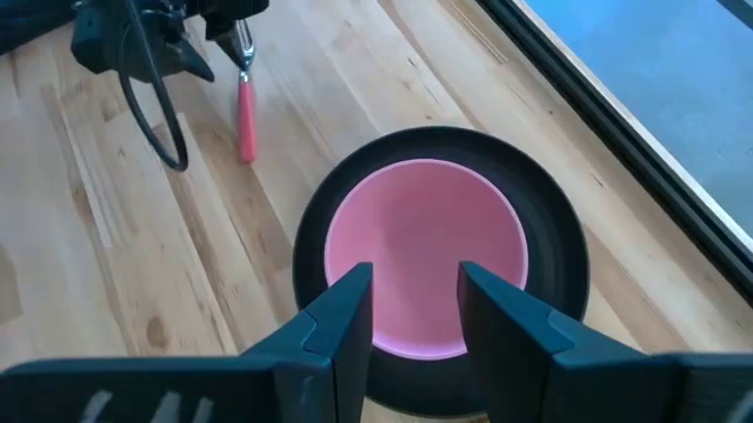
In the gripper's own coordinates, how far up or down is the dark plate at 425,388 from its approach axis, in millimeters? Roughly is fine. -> down: 198 millimeters
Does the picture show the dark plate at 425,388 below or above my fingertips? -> below
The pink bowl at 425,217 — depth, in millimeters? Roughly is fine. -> 346 millimeters
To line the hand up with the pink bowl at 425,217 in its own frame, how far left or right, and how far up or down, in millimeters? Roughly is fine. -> right: 28 millimeters and down: 70 millimeters
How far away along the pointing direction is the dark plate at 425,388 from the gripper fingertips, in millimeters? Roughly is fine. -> 155 millimeters
